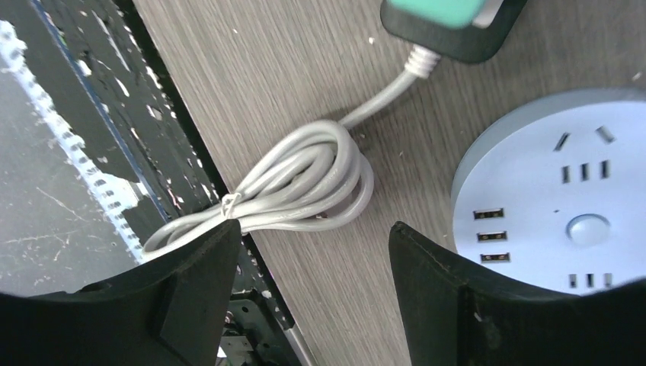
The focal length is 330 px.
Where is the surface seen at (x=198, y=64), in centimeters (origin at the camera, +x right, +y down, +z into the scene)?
(-7.4, -7.5, 20.1)

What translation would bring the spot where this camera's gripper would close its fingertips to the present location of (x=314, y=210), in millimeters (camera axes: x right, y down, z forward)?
(1, -6, 13)

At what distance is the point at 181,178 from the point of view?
9.64 inches

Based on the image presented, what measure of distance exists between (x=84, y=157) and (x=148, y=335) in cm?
25.7

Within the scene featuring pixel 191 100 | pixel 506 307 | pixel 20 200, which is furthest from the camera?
pixel 20 200

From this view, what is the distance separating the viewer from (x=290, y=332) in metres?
0.279

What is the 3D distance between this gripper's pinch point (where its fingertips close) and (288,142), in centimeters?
4.9

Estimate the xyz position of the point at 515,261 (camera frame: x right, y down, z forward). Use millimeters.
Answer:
(93, 35, 155)

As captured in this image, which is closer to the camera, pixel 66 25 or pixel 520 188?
pixel 520 188

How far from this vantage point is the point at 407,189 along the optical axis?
0.190 meters

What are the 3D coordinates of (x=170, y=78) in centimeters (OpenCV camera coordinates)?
(-9.8, -7.2, 21.7)

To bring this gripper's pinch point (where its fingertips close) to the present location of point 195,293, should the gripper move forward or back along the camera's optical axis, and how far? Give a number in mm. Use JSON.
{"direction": "back", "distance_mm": 53}

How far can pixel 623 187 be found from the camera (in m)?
0.128

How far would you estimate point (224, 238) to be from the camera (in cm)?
12.5

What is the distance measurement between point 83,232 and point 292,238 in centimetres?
22.3

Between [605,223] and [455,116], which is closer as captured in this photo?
[605,223]

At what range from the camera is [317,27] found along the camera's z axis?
169 millimetres

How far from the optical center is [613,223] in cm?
13.5

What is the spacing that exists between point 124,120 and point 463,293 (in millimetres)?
254

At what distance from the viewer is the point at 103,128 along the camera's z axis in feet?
0.809

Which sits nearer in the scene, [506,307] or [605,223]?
[506,307]

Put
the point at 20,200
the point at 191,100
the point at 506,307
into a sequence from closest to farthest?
1. the point at 506,307
2. the point at 191,100
3. the point at 20,200

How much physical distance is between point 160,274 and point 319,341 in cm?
21.9

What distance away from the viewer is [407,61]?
16.1cm

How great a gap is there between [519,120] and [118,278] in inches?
6.15

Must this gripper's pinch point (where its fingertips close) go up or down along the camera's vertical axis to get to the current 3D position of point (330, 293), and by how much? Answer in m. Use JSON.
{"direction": "down", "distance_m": 0.060}

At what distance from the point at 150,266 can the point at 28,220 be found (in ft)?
1.166
